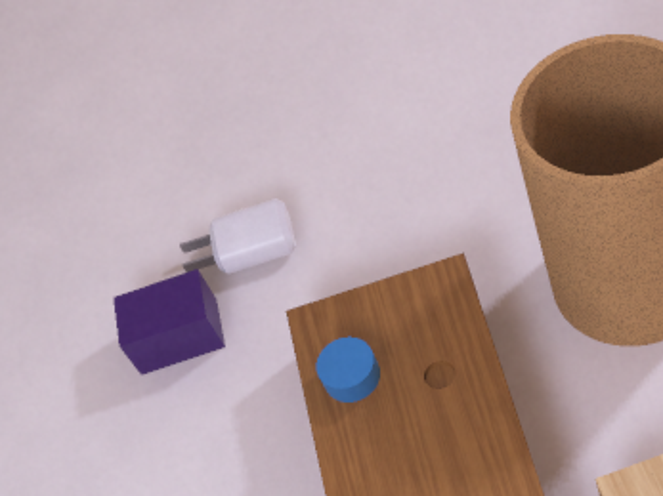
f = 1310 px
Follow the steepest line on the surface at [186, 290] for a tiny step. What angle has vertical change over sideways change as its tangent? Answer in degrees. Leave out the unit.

0

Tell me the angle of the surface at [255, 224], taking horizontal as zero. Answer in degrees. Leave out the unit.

0

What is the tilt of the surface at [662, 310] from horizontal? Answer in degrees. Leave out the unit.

89

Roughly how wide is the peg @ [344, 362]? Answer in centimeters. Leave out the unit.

2.5

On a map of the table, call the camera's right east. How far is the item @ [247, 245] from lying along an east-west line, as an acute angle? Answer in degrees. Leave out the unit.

11

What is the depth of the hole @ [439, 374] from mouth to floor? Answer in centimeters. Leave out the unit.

0.3

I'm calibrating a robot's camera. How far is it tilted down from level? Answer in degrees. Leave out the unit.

51

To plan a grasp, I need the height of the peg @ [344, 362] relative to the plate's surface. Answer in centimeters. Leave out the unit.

1.2

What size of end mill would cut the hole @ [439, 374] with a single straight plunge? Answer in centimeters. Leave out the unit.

1.3

